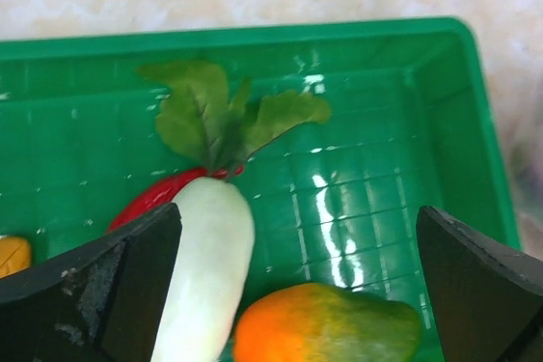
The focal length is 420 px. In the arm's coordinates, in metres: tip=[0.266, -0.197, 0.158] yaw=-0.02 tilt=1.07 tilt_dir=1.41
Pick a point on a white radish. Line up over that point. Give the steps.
White radish: at (215, 247)
Where the gripper would land: (250, 227)
Error right in the image ~ -0.022 m
Error up in the image ~ -0.011 m
Image right, in the arm's axes = (cos(yaw), sin(yaw)) = (cos(-0.02), sin(-0.02)) = (1.000, -0.020)
Image up, in the arm's axes = (-sin(yaw), cos(yaw)) = (0.020, 1.000)
Move = error right * image right + error up * image up = -0.022 * (1.000, -0.020) + (-0.011) * (0.020, 1.000) = (-0.022, -0.011) m
New position = tip + move = (0.266, -0.197) + (-0.022, -0.011) = (0.244, -0.208) m
Length of the move = sqrt((-0.022)**2 + (-0.011)**2) = 0.025 m
Lined up to begin with (within 0.02 m)? 0.025 >= 0.02, so no
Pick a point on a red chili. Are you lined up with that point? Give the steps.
Red chili: at (161, 191)
Where the gripper would land: (250, 227)
Error right in the image ~ -0.053 m
Error up in the image ~ 0.022 m
Image right, in the arm's axes = (cos(yaw), sin(yaw)) = (cos(-0.02), sin(-0.02)) = (1.000, -0.020)
Image up, in the arm's axes = (-sin(yaw), cos(yaw)) = (0.020, 1.000)
Move = error right * image right + error up * image up = -0.053 * (1.000, -0.020) + 0.022 * (0.020, 1.000) = (-0.053, 0.023) m
New position = tip + move = (0.266, -0.197) + (-0.053, 0.023) = (0.213, -0.174) m
Length of the move = sqrt((-0.053)**2 + 0.023**2) = 0.058 m
Lined up (within 0.02 m)? 0.058 >= 0.02, so no
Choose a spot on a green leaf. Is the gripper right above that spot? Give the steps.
Green leaf: at (289, 109)
Where the gripper would land: (250, 227)
Error right in the image ~ 0.027 m
Error up in the image ~ 0.082 m
Image right, in the arm's axes = (cos(yaw), sin(yaw)) = (cos(-0.02), sin(-0.02)) = (1.000, -0.020)
Image up, in the arm's axes = (-sin(yaw), cos(yaw)) = (0.020, 1.000)
Move = error right * image right + error up * image up = 0.027 * (1.000, -0.020) + 0.082 * (0.020, 1.000) = (0.029, 0.081) m
New position = tip + move = (0.266, -0.197) + (0.029, 0.081) = (0.295, -0.116) m
Length of the move = sqrt(0.029**2 + 0.081**2) = 0.086 m
Lined up (within 0.02 m)? 0.086 >= 0.02, so no
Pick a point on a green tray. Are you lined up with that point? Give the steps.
Green tray: at (22, 151)
Where the gripper would land: (250, 227)
Error right in the image ~ -0.140 m
Error up in the image ~ 0.046 m
Image right, in the arm's axes = (cos(yaw), sin(yaw)) = (cos(-0.02), sin(-0.02)) = (1.000, -0.020)
Image up, in the arm's axes = (-sin(yaw), cos(yaw)) = (0.020, 1.000)
Move = error right * image right + error up * image up = -0.140 * (1.000, -0.020) + 0.046 * (0.020, 1.000) = (-0.139, 0.049) m
New position = tip + move = (0.266, -0.197) + (-0.139, 0.049) = (0.127, -0.148) m
Length of the move = sqrt((-0.139)**2 + 0.049**2) = 0.147 m
Lined up (within 0.02 m)? 0.147 >= 0.02, so no
